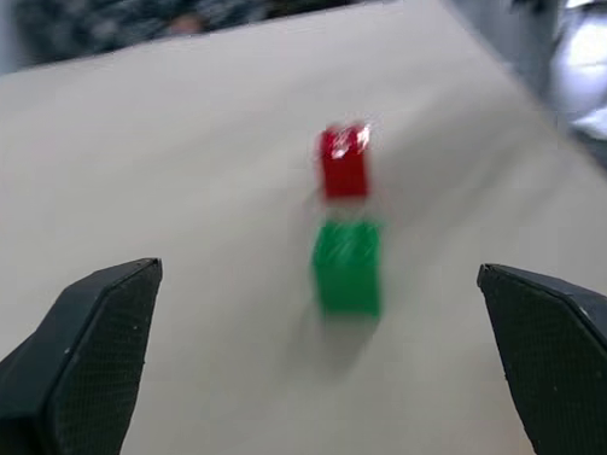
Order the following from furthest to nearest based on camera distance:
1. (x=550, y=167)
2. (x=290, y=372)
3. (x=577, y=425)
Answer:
(x=550, y=167) > (x=290, y=372) > (x=577, y=425)

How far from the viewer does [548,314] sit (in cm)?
7.8

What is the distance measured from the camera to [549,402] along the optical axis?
76mm

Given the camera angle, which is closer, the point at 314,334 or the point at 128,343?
the point at 128,343

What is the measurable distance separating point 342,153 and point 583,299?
25.8 cm

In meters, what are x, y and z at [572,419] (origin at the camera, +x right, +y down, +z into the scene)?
(0.040, 0.029, 0.071)

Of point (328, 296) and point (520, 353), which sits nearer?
point (520, 353)

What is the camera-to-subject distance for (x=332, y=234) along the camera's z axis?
10.41 inches

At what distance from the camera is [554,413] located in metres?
0.075

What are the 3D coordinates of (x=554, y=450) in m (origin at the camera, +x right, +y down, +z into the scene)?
(0.040, 0.035, 0.074)

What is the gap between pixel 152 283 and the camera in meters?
0.096

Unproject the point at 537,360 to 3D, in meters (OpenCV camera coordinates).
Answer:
(0.039, 0.022, 0.080)

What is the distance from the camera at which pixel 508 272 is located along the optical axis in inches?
3.71

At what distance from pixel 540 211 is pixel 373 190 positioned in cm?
10.8

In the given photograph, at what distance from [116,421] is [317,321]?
186mm

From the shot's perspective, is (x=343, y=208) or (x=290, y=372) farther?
(x=343, y=208)

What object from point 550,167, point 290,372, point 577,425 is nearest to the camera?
point 577,425

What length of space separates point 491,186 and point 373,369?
16.6cm

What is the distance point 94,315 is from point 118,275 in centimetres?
1.5

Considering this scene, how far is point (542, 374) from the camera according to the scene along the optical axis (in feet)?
0.257

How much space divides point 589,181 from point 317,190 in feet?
0.586

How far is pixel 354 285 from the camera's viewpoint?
245mm

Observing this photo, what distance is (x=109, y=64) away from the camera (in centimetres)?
78.7
